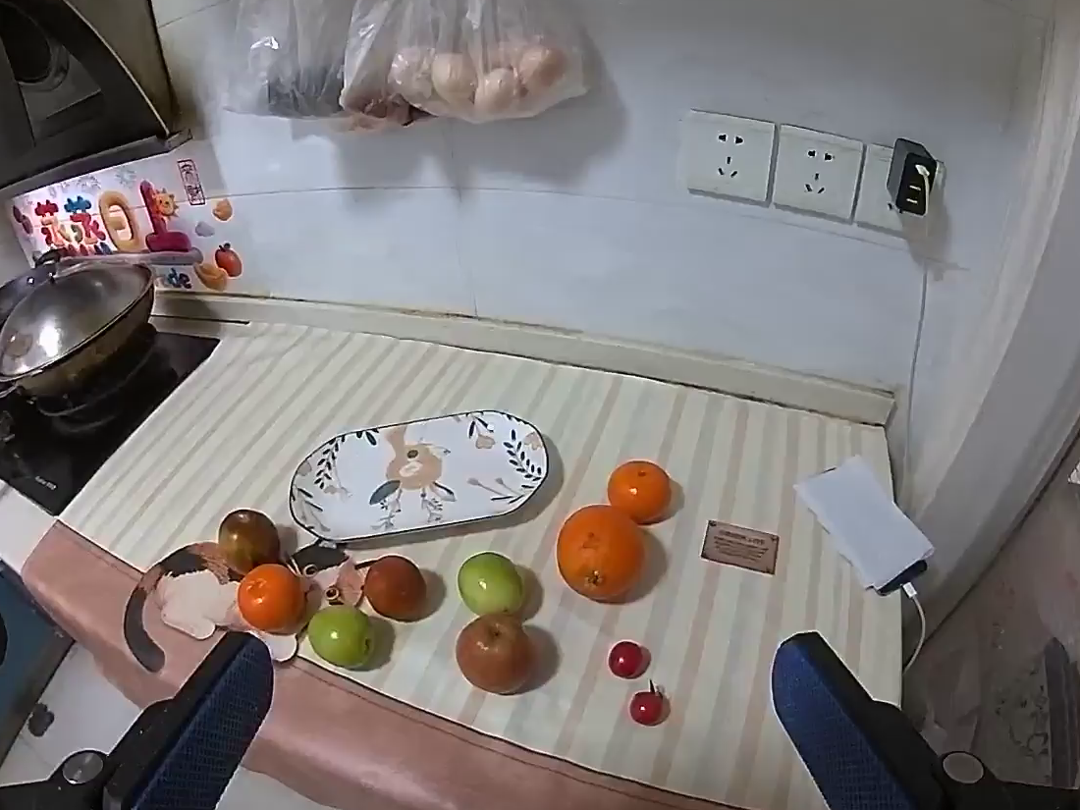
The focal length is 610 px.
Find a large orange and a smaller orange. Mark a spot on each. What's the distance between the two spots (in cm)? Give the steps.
Large orange: at (599, 543), depth ≈ 50.0 cm
Smaller orange: at (642, 490), depth ≈ 57.3 cm
Offset in the image plane ≈ 6.5 cm
Depth offset = 57.3 - 50.0 = 7.3 cm
Straight-line distance = √(offset in the image plane² + depth offset²) = √(6.5² + 7.3²) = 9.8 cm
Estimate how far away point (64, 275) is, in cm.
71.8
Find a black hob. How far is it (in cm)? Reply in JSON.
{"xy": [42, 446], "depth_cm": 76.0}
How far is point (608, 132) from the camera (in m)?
0.556
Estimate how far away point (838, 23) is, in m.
0.386
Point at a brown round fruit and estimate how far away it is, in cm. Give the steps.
Pixel: (397, 587)
Opposite edges: (363, 588), (426, 588)
Size in pixels = 426 - 363 = 63 px
Physical size ≈ 5.6 cm
Depth = focal length × physical size / size in pixels = 610 × 5.6 / 63 = 54.2 cm
